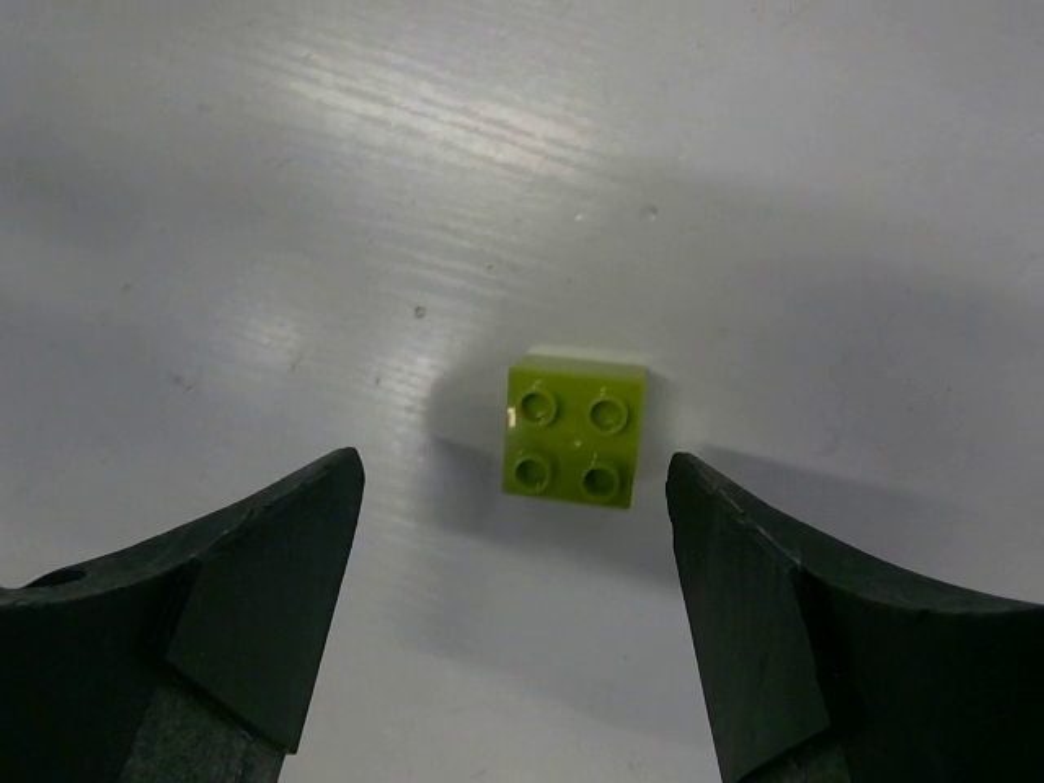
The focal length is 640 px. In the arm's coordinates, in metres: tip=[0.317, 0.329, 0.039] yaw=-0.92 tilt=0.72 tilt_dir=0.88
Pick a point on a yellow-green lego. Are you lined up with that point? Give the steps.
Yellow-green lego: at (575, 433)
Where the gripper would land, going straight down: (515, 464)
Gap right in the picture ≈ 0.013 m
Gap up in the picture ≈ 0.008 m
Picture right, in the arm's axes = (cos(yaw), sin(yaw)) = (cos(-0.92), sin(-0.92)) = (0.606, -0.796)
Picture up, in the arm's axes = (-sin(yaw), cos(yaw)) = (0.796, 0.606)
Move = gap right * picture right + gap up * picture up = 0.013 * (0.606, -0.796) + 0.008 * (0.796, 0.606) = (0.014, -0.005) m
New position = tip + move = (0.317, 0.329) + (0.014, -0.005) = (0.331, 0.324) m
Distance to move = sqrt(0.014^2 + (-0.005)^2) = 0.015 m
Lined up (within 0.02 m)? 0.015 < 0.02, so yes
